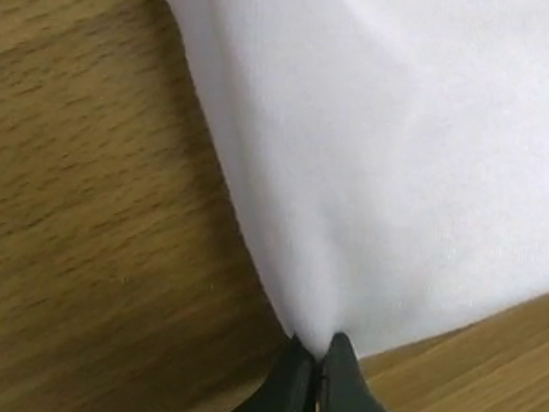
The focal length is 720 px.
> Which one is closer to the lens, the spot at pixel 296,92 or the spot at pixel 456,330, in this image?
The spot at pixel 296,92
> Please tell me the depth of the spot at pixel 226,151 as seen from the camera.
Roughly 124 millimetres
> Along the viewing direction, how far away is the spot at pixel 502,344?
Roughly 172 millimetres
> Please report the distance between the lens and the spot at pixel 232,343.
Roughly 144 millimetres
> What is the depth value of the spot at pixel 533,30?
Roughly 132 millimetres
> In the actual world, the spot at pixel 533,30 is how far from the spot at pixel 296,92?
Roughly 48 millimetres
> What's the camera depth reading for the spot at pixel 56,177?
Roughly 118 millimetres
